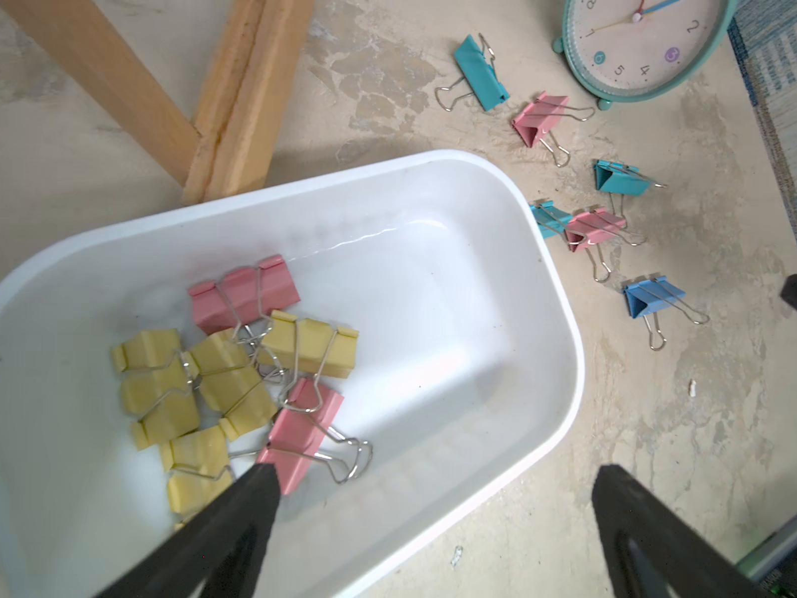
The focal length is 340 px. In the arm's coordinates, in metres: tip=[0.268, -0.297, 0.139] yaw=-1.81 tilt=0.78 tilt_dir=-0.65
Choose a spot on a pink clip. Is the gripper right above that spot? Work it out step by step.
Pink clip: pixel (300, 430)
Spot straight below the gripper: (369, 424)
Offset right in the image ≈ -0.038 m
Offset up in the image ≈ 0.001 m
Image right, in the arm's axes = (cos(yaw), sin(yaw)) = (cos(-1.81), sin(-1.81)) = (-0.237, -0.972)
Image up, in the arm's axes = (-sin(yaw), cos(yaw)) = (0.972, -0.237)
Move = offset right · image right + offset up · image up = -0.038 · (-0.237, -0.972) + 0.001 · (0.972, -0.237) = (0.010, 0.037) m
Target = tip + move = (0.268, -0.297) + (0.010, 0.037) = (0.278, -0.260) m
Length of the move = √(0.010² + 0.037²) = 0.038 m
Lined up (within 0.02 m)? 0.038 ≥ 0.02, so no
